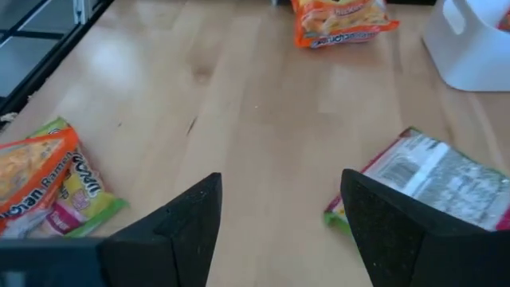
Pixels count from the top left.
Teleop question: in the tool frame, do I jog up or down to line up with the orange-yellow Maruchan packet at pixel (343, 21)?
up
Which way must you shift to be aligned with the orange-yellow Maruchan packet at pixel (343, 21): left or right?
right
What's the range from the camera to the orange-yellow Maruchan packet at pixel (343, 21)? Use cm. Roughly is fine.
35 cm
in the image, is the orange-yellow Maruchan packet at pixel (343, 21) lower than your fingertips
no
